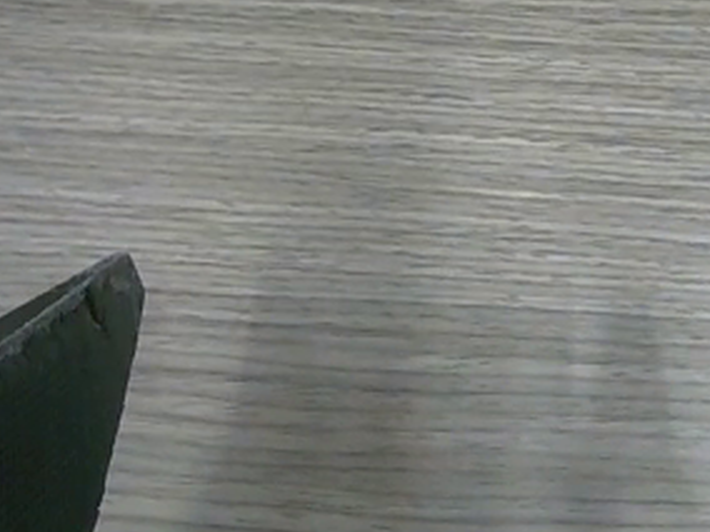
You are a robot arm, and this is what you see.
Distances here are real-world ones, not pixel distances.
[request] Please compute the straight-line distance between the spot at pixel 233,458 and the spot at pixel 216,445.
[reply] 0.4 cm
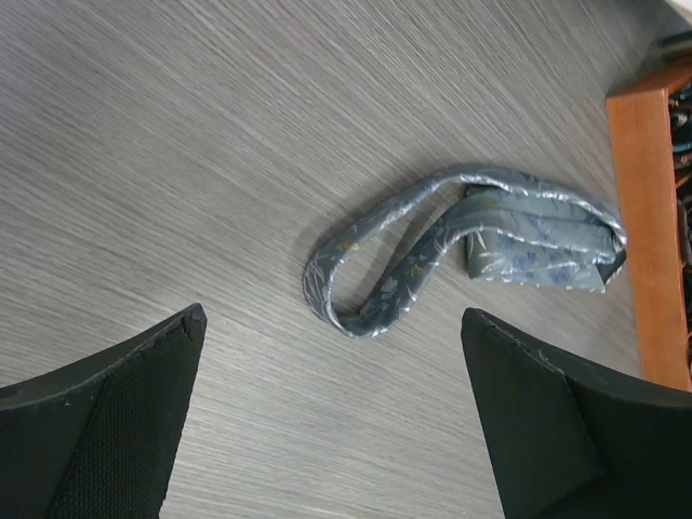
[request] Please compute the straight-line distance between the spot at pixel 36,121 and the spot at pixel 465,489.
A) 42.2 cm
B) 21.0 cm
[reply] A
